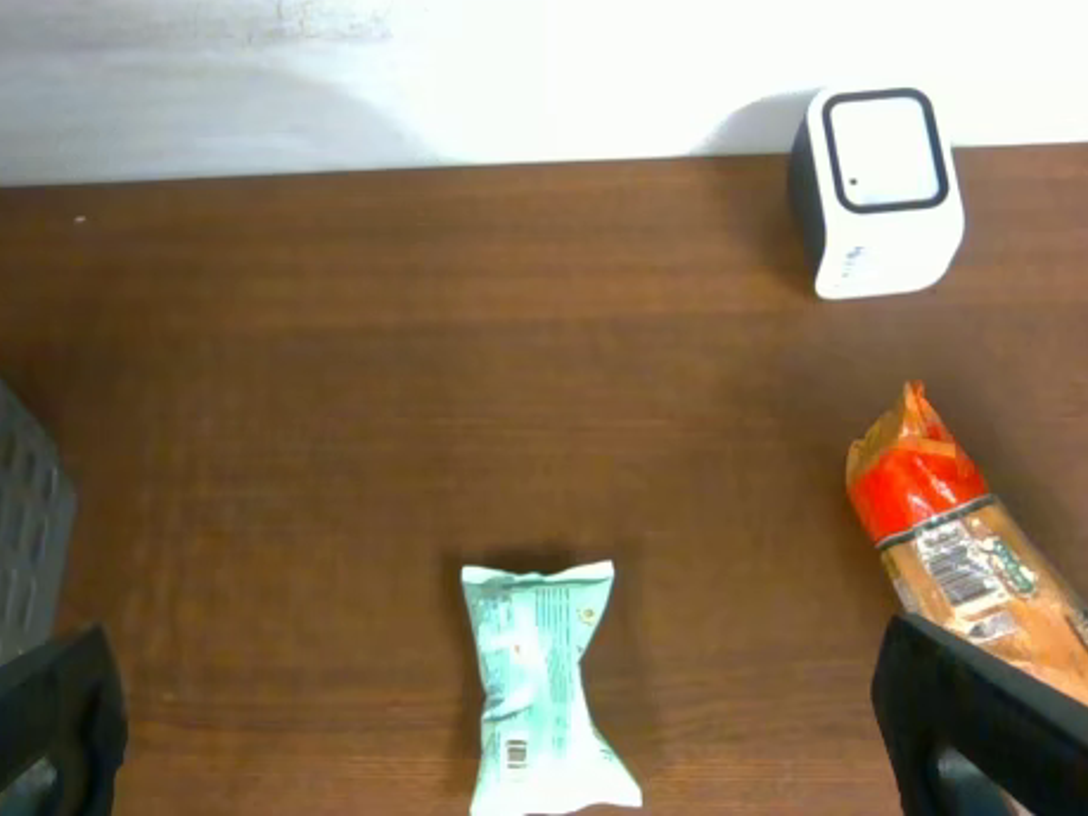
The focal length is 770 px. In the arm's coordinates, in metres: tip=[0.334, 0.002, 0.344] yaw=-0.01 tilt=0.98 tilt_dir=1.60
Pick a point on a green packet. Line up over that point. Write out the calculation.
Green packet: at (551, 767)
Spot straight below the gripper: (538, 795)
Gap right in the picture ~ 0.007 m
Gap up in the picture ~ 0.012 m
Picture right, in the arm's axes = (cos(yaw), sin(yaw)) = (cos(-0.01), sin(-0.01)) = (1.000, -0.010)
Picture up, in the arm's axes = (-sin(yaw), cos(yaw)) = (0.010, 1.000)
Move = gap right * picture right + gap up * picture up = 0.007 * (1.000, -0.010) + 0.012 * (0.010, 1.000) = (0.007, 0.012) m
Target = tip + move = (0.334, 0.002) + (0.007, 0.012) = (0.341, 0.014) m
Distance to move = sqrt(0.007**2 + 0.012**2) = 0.014 m
Lined up to begin with (within 0.02 m)? 0.014 < 0.02, so yes
